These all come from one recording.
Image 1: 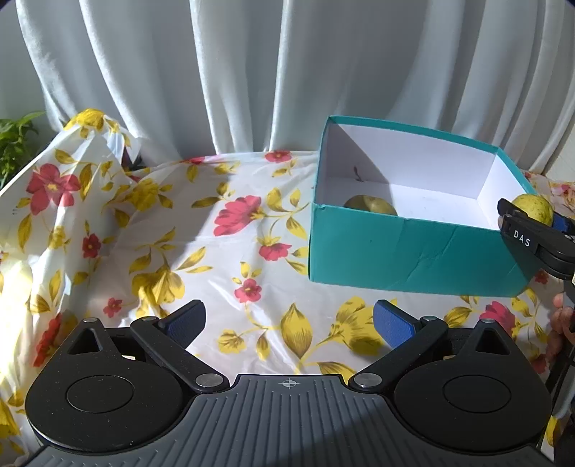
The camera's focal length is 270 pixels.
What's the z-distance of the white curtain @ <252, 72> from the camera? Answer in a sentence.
From where the picture was taken, the white curtain @ <252, 72> is about 0.355 m away.
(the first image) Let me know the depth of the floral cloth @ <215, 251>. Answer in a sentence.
Seen from the camera, the floral cloth @ <215, 251> lies at a depth of 0.326 m.
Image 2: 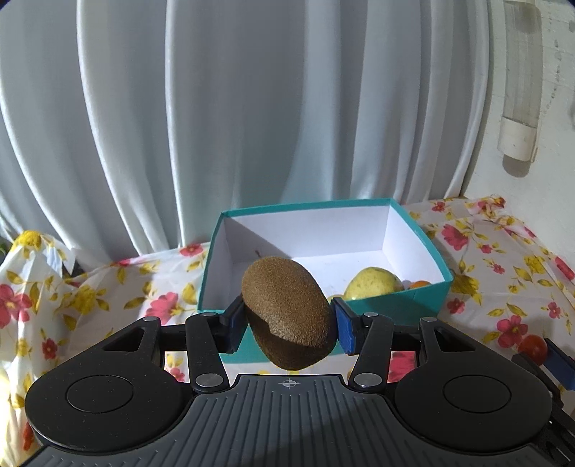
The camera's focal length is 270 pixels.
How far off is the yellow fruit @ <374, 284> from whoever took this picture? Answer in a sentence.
The camera is separated from the yellow fruit @ <374, 284> by 0.273 m.
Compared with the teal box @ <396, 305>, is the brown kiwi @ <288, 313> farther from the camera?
nope
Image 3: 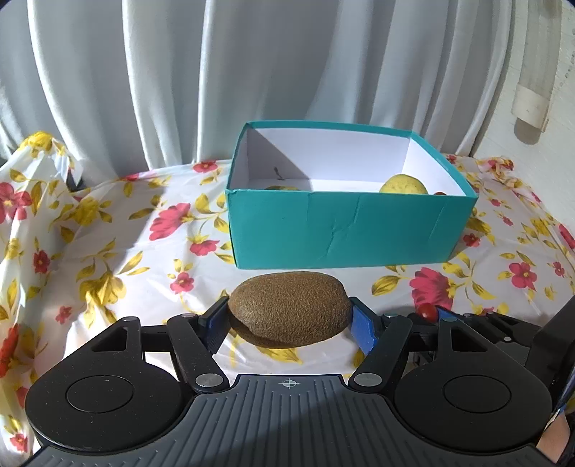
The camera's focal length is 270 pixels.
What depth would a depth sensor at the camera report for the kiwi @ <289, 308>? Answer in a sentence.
The z-distance from the camera to the kiwi @ <289, 308> is 0.118 m.
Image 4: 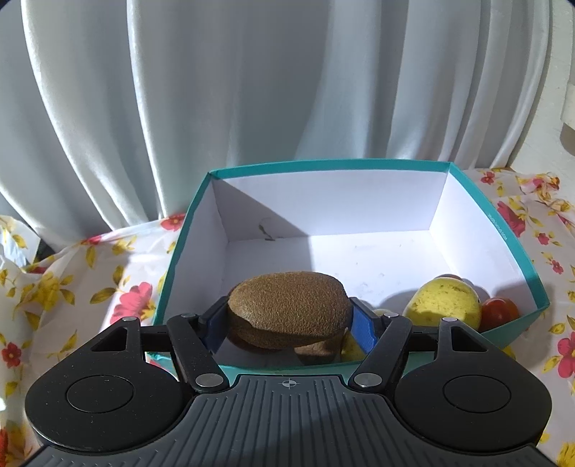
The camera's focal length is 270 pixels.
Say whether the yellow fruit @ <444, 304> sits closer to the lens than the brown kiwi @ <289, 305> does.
nope
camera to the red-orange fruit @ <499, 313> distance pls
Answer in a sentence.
The red-orange fruit @ <499, 313> appears at a camera distance of 0.141 m.
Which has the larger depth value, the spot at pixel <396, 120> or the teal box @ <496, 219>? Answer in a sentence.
As for the spot at pixel <396, 120> and the teal box @ <496, 219>, the farther away is the spot at pixel <396, 120>.
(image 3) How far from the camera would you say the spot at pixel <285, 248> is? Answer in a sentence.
The camera sees the spot at pixel <285, 248> at a depth of 0.292 m.
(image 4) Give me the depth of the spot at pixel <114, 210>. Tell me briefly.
The spot at pixel <114, 210> sits 0.332 m from the camera.
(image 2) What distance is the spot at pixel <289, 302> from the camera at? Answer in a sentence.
The camera is separated from the spot at pixel <289, 302> by 0.121 m.
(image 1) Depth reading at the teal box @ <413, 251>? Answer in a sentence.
Seen from the camera, the teal box @ <413, 251> lies at a depth of 0.227 m.
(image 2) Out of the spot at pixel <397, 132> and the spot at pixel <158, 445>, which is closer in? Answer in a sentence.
In the depth comparison of the spot at pixel <397, 132> and the spot at pixel <158, 445>, the closer one is the spot at pixel <158, 445>.
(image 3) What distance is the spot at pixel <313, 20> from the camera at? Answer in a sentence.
The spot at pixel <313, 20> has a depth from the camera of 0.348 m.
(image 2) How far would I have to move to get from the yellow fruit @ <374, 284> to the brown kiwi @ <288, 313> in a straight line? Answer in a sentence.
In the real scene, the yellow fruit @ <374, 284> and the brown kiwi @ <288, 313> are separated by 0.182 m, point to point.
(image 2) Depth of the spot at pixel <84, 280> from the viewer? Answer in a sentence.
The distance between the lens and the spot at pixel <84, 280> is 0.412 m.
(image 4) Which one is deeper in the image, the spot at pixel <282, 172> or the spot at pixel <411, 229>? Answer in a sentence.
Of the spot at pixel <411, 229> and the spot at pixel <282, 172>, the camera is farther from the spot at pixel <411, 229>.
